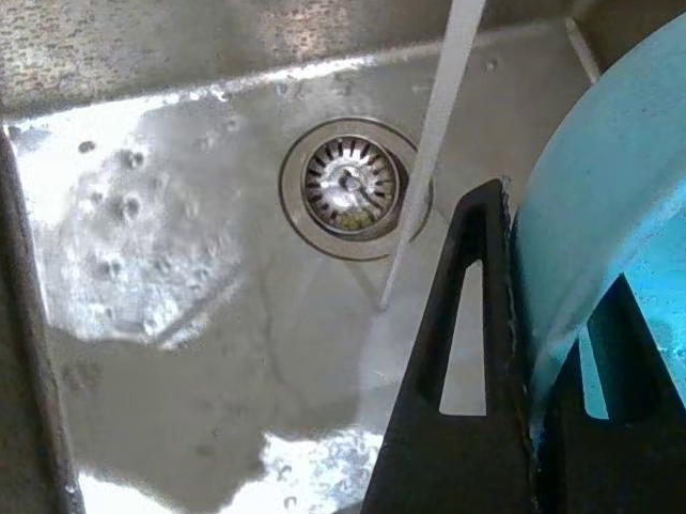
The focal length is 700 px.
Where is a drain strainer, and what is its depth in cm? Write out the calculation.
Pixel: (343, 173)
Opposite edges: (328, 254), (357, 119)
Size in pixels = sqrt((357 - 328)**2 + (254 - 119)**2) = 138 px
Actual size ~ 10.9 cm
Distance from the camera = focal length * actual size / size in pixels = 700 * 10.9 / 138 = 55.3 cm
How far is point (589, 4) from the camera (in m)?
0.57
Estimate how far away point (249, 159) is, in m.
0.51
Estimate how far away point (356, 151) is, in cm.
53.4
